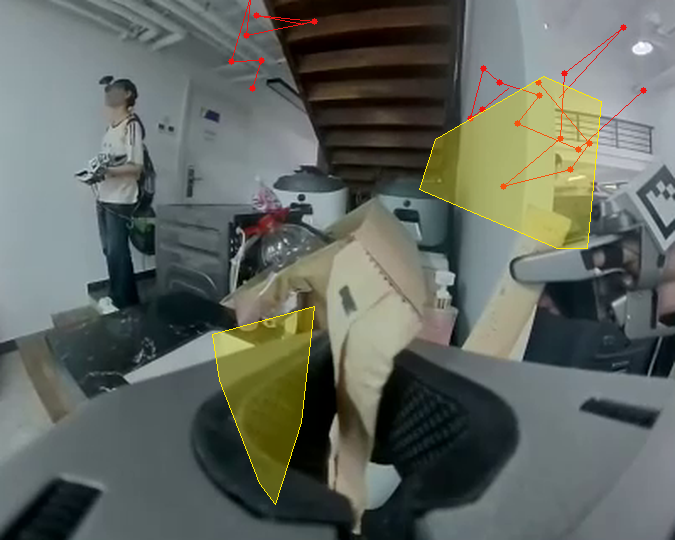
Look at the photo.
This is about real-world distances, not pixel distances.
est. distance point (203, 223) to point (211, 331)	0.48 m.
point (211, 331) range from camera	0.72 m.
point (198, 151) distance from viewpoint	2.46 m.
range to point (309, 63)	1.59 m.
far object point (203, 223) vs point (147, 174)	Point (147, 174).
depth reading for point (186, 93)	2.04 m.
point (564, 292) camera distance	0.22 m.
